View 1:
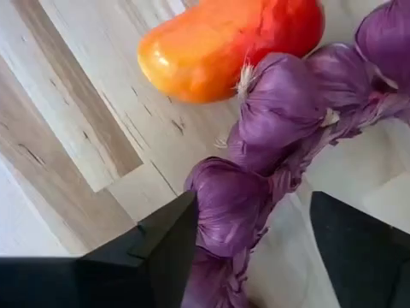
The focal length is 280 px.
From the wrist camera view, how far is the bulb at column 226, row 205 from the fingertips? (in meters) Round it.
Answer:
0.03 metres
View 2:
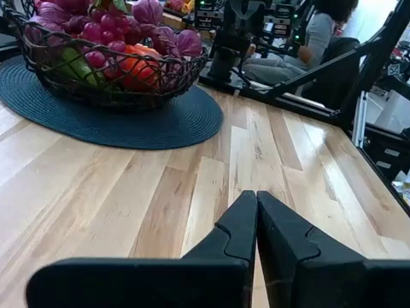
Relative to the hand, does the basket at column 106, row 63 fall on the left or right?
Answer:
Left
